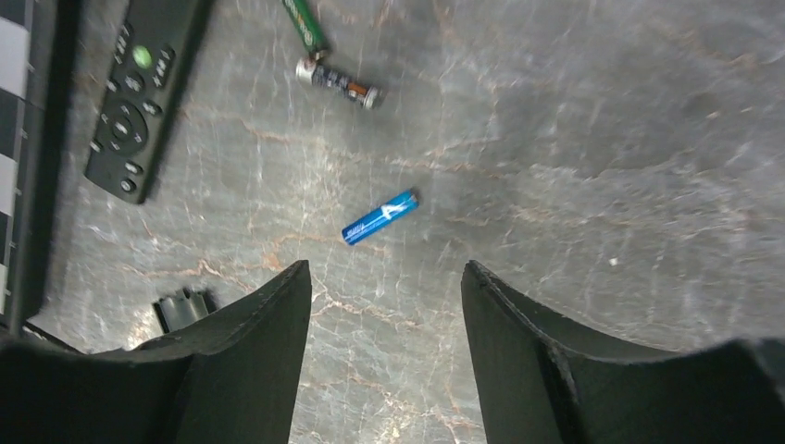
The off-center distance of the remote at (162,30) from the gripper centerline is 0.11 m left.
To be level with the blue battery at (404,203), the gripper must still advance 0.05 m.
The remote at (162,30) lies ahead of the gripper tips, along the gripper axis, by 0.12 m.
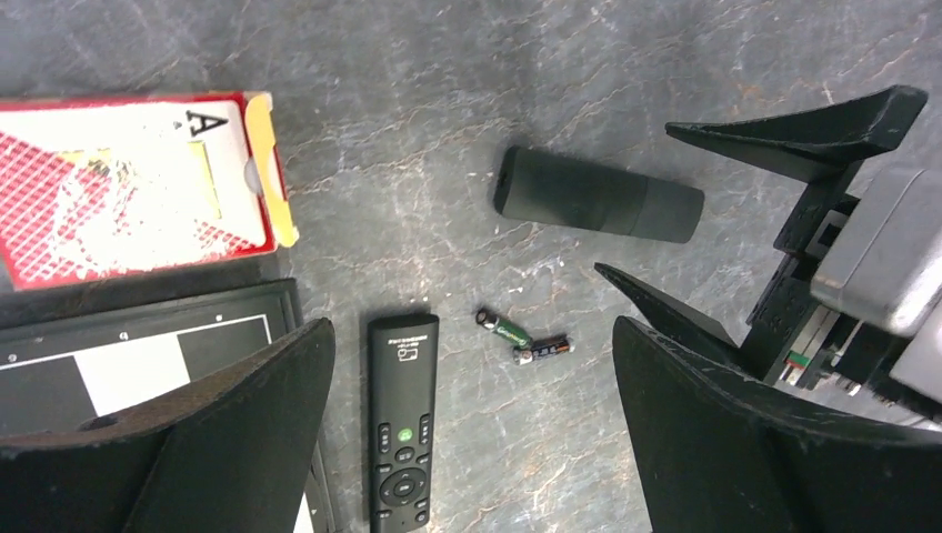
The off-center distance of the black remote control at (403,335) from the gripper centerline is 0.04 m left.
To be level with the black remote control at (403,335), the gripper must still advance 0.05 m.
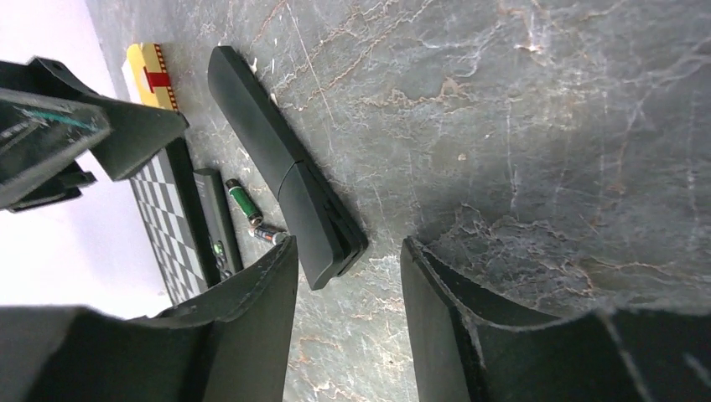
The off-center distance of the black remote control at (208,180) from the gripper centerline is 0.12 m left.
To be level with the black remote control at (208,180), the gripper must still advance 0.12 m.
